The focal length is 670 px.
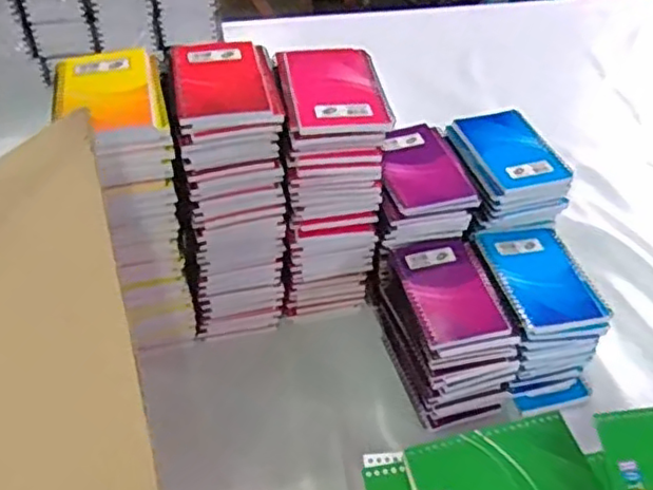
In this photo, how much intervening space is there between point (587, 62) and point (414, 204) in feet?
2.411

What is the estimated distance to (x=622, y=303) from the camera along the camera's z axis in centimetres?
84.9

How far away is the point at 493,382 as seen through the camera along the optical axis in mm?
689

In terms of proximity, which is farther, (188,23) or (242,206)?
(188,23)

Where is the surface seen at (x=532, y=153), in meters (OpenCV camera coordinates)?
(0.233, -0.103, 0.759)

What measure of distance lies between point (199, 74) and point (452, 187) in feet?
0.924

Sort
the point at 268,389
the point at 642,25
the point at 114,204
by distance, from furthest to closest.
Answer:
the point at 642,25
the point at 268,389
the point at 114,204

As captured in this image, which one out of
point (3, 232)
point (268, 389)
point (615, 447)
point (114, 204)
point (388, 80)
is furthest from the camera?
point (388, 80)

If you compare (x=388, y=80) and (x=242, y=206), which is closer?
(x=242, y=206)

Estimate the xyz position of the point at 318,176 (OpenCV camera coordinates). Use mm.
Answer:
(-8, -66, 655)

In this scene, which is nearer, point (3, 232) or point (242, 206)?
point (3, 232)

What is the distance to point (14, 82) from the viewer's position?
116.9cm

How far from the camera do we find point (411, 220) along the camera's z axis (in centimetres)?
69.5

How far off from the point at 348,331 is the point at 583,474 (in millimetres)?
333

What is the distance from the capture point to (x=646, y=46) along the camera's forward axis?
1299 millimetres

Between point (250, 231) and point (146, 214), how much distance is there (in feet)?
0.368

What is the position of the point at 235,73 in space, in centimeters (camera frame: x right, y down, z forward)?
(-9.1, -17.3, 68.0)

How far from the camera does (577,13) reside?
55.15 inches

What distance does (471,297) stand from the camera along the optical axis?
26.67 inches

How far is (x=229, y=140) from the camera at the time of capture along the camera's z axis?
621 mm

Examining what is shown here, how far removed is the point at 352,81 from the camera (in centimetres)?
64.3

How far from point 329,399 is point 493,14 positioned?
0.987 m

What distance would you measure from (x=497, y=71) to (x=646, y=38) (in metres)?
0.365
